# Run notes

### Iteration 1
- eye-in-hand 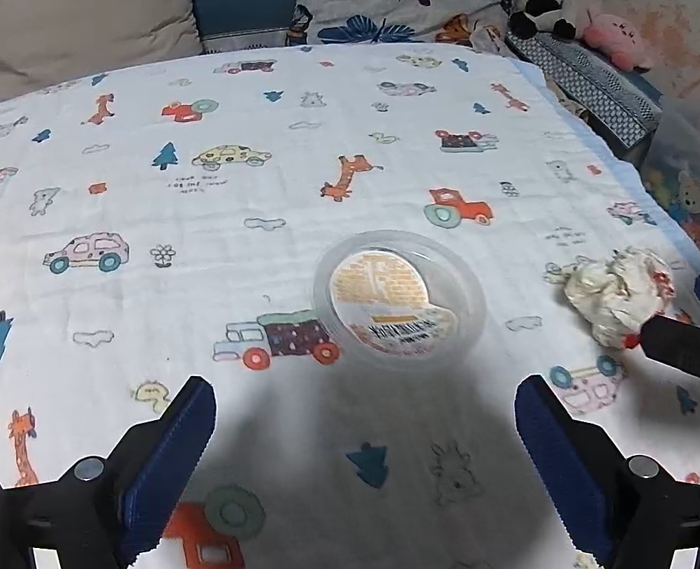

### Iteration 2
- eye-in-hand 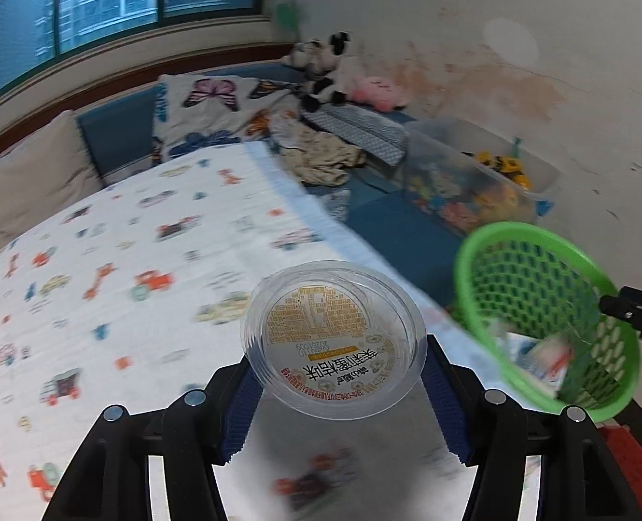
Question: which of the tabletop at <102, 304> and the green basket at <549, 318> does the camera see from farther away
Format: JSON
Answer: {"result": "green basket"}

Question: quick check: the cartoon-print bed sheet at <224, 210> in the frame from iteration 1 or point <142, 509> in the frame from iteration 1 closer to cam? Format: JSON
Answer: {"result": "point <142, 509> in the frame from iteration 1"}

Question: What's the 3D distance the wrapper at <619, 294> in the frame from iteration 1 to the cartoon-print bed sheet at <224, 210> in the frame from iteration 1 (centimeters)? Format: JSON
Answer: {"result_cm": 21.3}

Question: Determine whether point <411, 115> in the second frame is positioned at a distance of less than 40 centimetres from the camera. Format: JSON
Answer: {"result": false}

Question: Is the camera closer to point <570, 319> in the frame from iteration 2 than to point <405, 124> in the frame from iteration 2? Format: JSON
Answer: {"result": true}

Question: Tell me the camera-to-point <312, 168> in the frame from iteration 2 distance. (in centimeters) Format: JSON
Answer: {"result_cm": 97.6}

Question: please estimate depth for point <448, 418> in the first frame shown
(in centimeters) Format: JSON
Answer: {"result_cm": 17.4}

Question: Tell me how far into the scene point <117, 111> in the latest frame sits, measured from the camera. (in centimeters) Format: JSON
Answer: {"result_cm": 81.1}

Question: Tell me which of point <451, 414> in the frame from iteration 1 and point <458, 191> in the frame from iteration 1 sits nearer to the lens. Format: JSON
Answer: {"result": "point <451, 414> in the frame from iteration 1"}

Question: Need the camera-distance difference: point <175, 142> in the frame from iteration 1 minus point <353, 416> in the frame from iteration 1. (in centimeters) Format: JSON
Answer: {"result_cm": 10.3}

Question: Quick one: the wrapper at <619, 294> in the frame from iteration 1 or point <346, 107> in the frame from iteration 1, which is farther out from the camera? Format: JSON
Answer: {"result": "point <346, 107> in the frame from iteration 1"}

